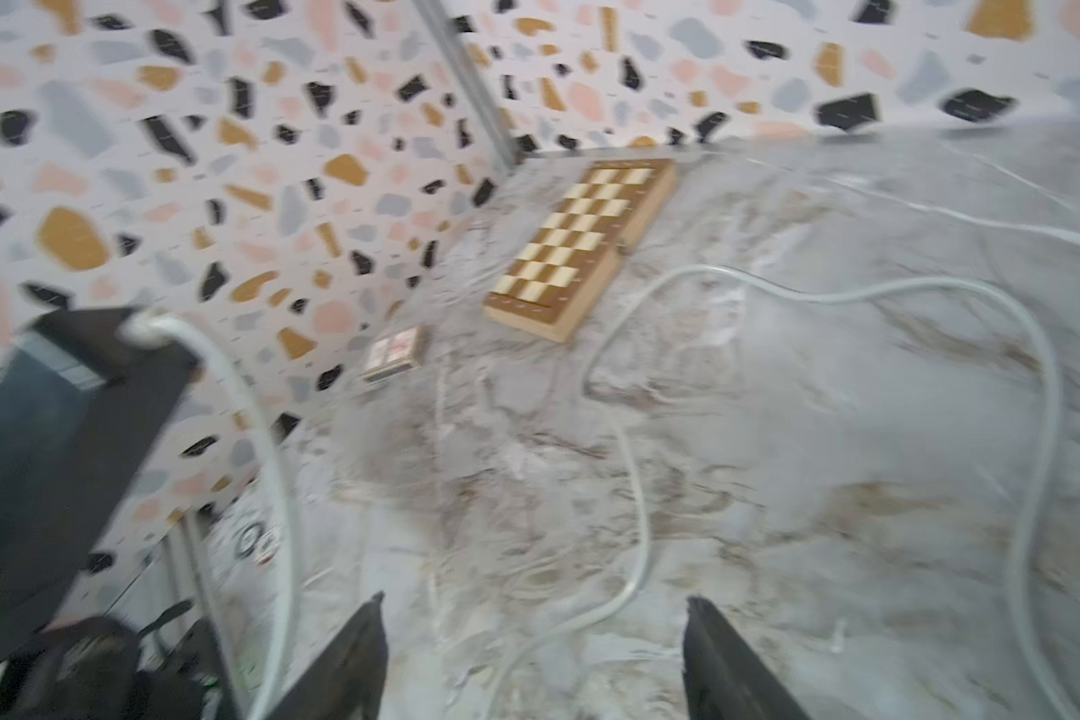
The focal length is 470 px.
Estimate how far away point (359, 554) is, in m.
0.451
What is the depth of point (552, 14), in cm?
60.1
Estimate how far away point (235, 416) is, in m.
0.672
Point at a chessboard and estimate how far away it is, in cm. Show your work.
Position in the image: (566, 265)
Endpoints: (519, 328), (642, 160)
Size in pixels = sqrt((642 - 519)^2 + (328 - 160)^2) = 208 px
Actual size ≈ 24.2 cm
Distance from the camera = focal length * actual size / size in pixels = 470 * 24.2 / 208 = 54.7 cm
